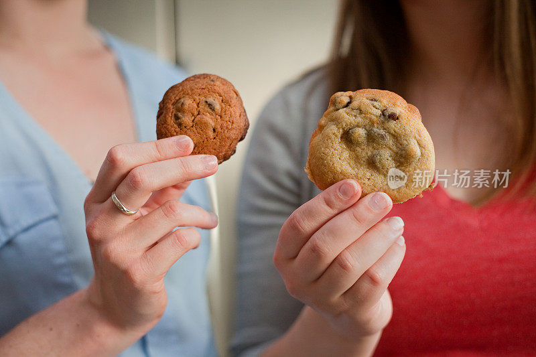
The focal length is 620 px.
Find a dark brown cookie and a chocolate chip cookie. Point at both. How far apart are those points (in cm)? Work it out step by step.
Dark brown cookie: at (204, 115), depth ~ 39.1 cm
Chocolate chip cookie: at (372, 145), depth ~ 36.3 cm
Gap across the image ~ 10.3 cm
Depth gap = 39.1 - 36.3 = 2.8 cm
Total distance = sqrt(gap across the image**2 + depth gap**2) = sqrt(10.3**2 + 2.8**2) = 10.7 cm
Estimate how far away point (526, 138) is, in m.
0.46
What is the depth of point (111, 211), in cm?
38.5
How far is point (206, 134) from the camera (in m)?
0.39
